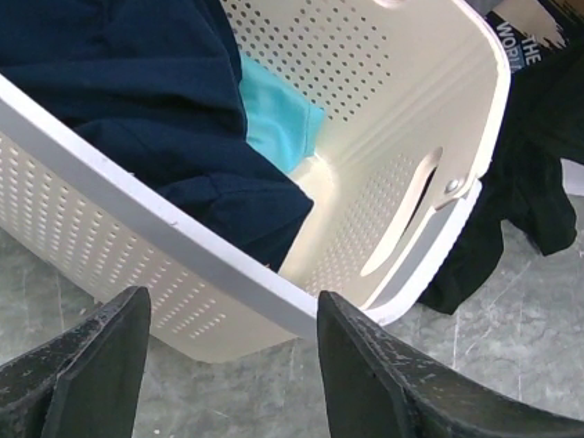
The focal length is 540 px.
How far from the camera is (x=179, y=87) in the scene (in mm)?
304

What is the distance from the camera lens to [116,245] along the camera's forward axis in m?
0.272

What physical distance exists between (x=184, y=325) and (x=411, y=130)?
22.9 cm

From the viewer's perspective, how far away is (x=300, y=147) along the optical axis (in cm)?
48.2

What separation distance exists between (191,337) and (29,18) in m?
0.218

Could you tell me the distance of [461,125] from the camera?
362 millimetres

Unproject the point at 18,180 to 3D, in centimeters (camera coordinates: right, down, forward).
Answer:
(-14.3, -2.0, 27.0)

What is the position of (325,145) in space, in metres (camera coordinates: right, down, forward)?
(0.030, -0.066, 0.501)

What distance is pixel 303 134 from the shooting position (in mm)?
480

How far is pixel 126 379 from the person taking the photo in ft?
0.397

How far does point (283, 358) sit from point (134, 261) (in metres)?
0.188

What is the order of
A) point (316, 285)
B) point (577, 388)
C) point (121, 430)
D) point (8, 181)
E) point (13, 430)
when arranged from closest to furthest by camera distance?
point (13, 430) → point (121, 430) → point (8, 181) → point (316, 285) → point (577, 388)

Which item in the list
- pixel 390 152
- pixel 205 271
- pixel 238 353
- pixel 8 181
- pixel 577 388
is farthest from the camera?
pixel 577 388

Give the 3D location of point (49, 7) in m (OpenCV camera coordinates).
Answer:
(-0.148, -0.129, 0.318)

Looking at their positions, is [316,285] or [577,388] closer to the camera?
[316,285]

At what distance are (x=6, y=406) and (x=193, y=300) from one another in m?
0.218

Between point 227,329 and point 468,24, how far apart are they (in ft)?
0.838

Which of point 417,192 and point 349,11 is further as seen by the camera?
point 349,11

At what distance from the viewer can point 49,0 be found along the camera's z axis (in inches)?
12.56

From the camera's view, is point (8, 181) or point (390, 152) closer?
point (8, 181)

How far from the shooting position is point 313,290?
39.4 centimetres

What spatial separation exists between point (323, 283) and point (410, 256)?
0.110 metres

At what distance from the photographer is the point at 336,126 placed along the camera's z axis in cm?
48.5
